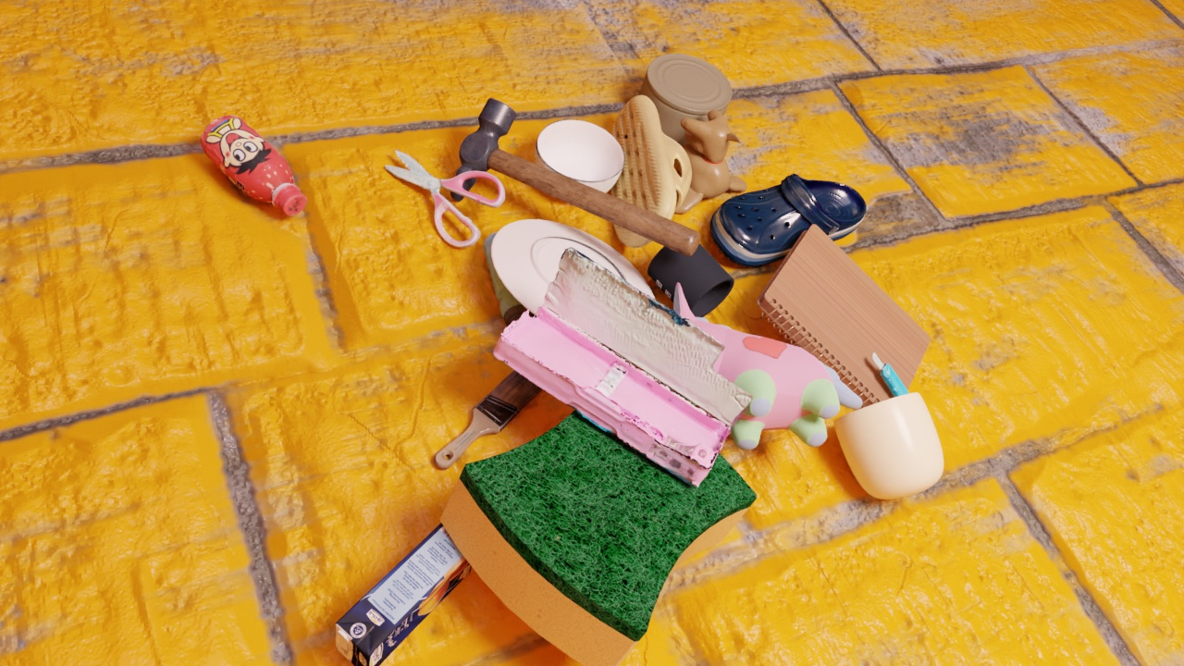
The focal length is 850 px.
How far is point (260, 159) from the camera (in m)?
0.935
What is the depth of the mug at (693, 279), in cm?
102.4
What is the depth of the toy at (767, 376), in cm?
88.8
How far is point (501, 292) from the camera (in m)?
0.945
